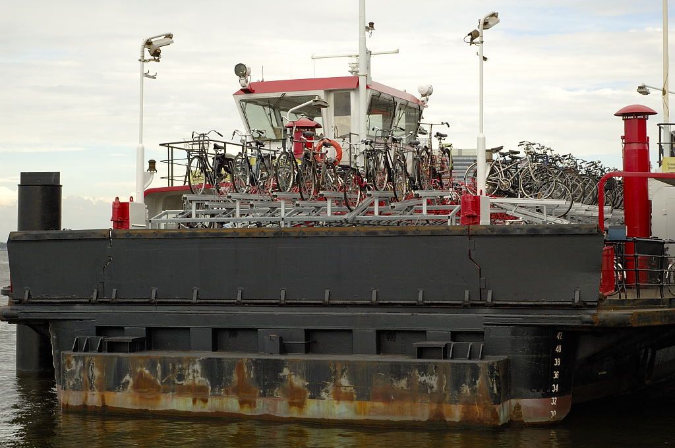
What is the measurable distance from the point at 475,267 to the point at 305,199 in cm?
398

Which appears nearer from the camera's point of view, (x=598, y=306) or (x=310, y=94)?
(x=598, y=306)

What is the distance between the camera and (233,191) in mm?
13867

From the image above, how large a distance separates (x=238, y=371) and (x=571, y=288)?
3.76 meters

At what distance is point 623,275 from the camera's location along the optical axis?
34.7ft

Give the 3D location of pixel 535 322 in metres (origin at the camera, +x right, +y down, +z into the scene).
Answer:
(2.10, 1.04, 9.84)

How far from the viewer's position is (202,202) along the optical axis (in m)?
13.8

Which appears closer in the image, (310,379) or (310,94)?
(310,379)

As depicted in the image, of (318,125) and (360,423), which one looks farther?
(318,125)

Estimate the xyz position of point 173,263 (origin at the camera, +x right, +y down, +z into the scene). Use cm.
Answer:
(-197, 48, 1116)

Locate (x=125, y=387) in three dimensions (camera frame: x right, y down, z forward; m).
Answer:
(-2.48, 1.91, 10.86)

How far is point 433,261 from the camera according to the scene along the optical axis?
10273 mm

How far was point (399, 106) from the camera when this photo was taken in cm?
1683

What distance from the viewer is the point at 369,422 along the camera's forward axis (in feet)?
32.9

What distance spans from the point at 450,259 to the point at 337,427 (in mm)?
2210

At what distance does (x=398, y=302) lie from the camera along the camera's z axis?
33.9 feet

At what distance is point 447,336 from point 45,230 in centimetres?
579

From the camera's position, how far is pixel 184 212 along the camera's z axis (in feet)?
44.9

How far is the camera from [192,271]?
11.1 meters

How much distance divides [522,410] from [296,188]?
215 inches

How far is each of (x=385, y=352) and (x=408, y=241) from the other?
127 centimetres
